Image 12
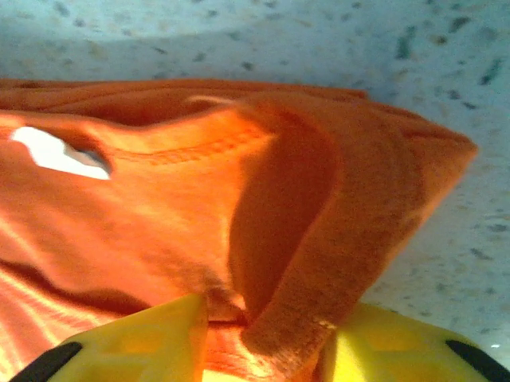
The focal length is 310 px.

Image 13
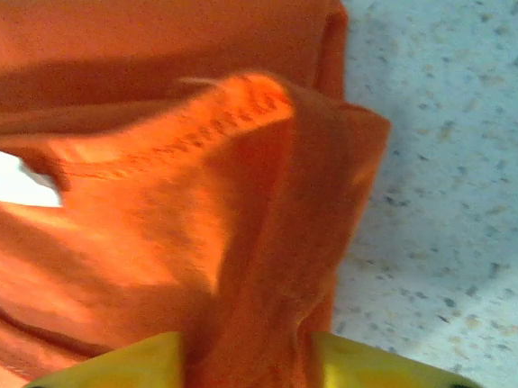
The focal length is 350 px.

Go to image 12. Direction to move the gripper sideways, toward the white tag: left.
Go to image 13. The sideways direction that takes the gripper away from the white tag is right.
